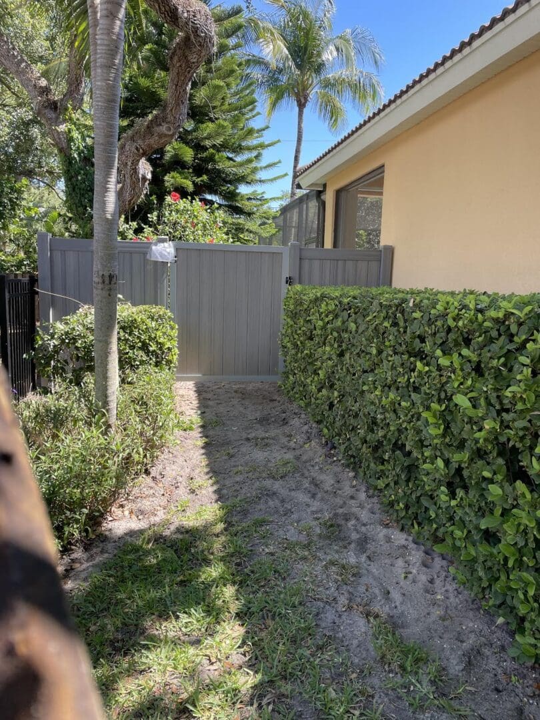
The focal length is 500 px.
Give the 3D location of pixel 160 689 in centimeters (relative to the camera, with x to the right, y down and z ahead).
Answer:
(-45, 134, 203)

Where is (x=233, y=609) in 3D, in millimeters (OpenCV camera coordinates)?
(-183, 1254, 2498)

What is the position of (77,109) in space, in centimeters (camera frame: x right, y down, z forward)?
(-424, -551, 1091)

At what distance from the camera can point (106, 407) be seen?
152 inches

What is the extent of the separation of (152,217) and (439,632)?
8.95 meters

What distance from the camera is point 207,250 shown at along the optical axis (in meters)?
6.95

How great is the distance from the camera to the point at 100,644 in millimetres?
2260

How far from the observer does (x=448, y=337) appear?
2.55 m

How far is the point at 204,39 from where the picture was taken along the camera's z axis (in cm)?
638

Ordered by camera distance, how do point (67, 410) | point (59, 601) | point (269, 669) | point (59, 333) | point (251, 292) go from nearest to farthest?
point (59, 601) → point (269, 669) → point (67, 410) → point (59, 333) → point (251, 292)

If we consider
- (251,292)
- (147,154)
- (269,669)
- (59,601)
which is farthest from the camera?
(147,154)

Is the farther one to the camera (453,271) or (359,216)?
(359,216)

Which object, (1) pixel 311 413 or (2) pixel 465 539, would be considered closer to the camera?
(2) pixel 465 539

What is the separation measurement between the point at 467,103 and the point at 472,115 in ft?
0.62

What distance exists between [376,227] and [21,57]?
7563 millimetres

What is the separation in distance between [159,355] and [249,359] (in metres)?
2.15

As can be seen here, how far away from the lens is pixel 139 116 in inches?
603

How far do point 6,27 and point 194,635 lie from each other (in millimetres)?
12357

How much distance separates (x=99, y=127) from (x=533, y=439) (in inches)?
137

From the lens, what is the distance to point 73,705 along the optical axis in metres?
0.41

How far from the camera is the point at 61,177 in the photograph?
1944 centimetres

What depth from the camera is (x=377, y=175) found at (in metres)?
8.05

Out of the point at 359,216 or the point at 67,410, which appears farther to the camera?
the point at 359,216
